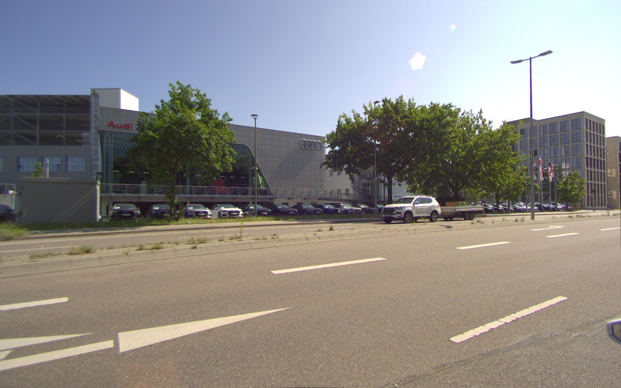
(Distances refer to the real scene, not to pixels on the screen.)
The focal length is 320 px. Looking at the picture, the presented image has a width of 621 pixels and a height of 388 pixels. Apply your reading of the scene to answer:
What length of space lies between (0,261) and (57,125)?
89.4 metres

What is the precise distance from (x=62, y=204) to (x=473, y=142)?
3627cm

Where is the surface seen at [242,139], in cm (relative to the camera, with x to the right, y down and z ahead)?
(-947, -741, 4301)

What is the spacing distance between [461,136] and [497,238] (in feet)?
102

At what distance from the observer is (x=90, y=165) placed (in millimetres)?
63355

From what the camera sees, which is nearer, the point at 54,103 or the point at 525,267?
the point at 525,267

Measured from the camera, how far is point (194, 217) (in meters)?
22.2

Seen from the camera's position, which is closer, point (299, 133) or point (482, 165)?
point (482, 165)

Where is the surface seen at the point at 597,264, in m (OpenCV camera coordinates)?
(6.51, 1.48, 7.29)

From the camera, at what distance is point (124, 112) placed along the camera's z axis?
3546 centimetres

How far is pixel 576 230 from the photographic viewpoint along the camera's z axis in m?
14.3

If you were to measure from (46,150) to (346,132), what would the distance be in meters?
66.3

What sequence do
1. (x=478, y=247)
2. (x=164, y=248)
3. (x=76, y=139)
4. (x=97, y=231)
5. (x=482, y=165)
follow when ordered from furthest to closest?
(x=76, y=139), (x=482, y=165), (x=97, y=231), (x=478, y=247), (x=164, y=248)

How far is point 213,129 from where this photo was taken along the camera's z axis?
776 inches

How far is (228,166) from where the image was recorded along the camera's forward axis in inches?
914

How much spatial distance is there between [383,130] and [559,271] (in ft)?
77.2

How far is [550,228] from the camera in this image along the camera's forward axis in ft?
48.7

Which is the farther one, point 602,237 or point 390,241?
point 602,237

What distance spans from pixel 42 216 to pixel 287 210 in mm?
16824

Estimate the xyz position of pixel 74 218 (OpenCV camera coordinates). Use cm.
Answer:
(-1491, 135, 1994)

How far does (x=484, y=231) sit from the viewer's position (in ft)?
43.8

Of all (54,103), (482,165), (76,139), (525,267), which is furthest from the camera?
(76,139)

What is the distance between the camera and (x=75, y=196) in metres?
20.0
